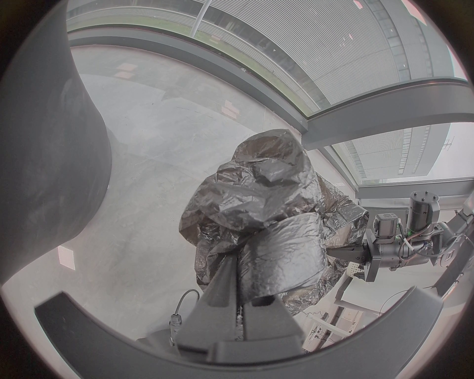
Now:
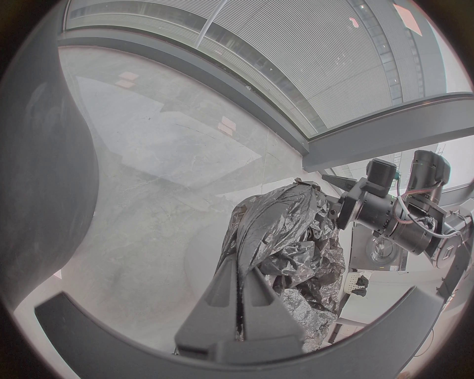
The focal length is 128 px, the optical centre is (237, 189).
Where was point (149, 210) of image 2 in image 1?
[156, 181]
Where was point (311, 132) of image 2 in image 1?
[309, 111]
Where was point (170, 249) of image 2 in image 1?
[175, 215]
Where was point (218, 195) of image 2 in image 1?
[216, 167]
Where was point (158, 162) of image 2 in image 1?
[162, 140]
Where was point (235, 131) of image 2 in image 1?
[231, 111]
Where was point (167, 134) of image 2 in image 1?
[170, 116]
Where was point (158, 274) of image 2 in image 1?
[163, 237]
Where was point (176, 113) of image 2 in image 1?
[176, 97]
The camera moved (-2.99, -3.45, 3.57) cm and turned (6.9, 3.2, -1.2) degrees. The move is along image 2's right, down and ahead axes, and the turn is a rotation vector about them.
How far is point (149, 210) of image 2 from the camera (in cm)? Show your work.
Match in image 1: (156, 181)
Lens distortion: too large to triangulate
Estimated depth: about 23.1 cm
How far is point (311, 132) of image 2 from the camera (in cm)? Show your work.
Match in image 1: (309, 111)
Lens distortion: too large to triangulate
Estimated depth: about 55.9 cm
